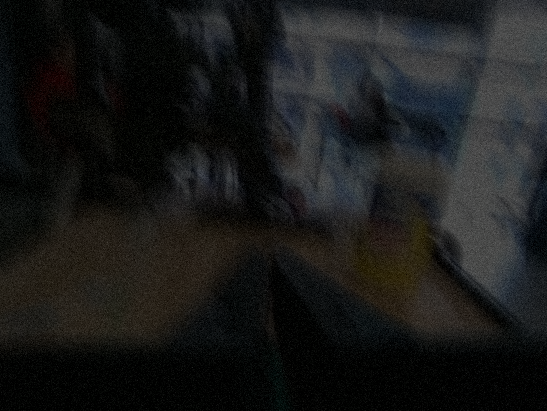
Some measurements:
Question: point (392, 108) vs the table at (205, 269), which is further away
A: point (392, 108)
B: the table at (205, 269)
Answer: A

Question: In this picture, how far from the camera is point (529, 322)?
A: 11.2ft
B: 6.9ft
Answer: B

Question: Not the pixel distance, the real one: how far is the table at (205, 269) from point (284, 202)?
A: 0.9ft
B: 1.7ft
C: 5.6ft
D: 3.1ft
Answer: A

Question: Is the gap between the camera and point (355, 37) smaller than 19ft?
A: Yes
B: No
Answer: A

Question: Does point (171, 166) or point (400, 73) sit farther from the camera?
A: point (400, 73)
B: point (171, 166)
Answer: A

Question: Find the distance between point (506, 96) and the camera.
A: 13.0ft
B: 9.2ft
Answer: A

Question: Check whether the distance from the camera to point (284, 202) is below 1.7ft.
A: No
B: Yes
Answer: A

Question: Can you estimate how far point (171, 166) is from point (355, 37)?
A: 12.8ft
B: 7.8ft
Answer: A

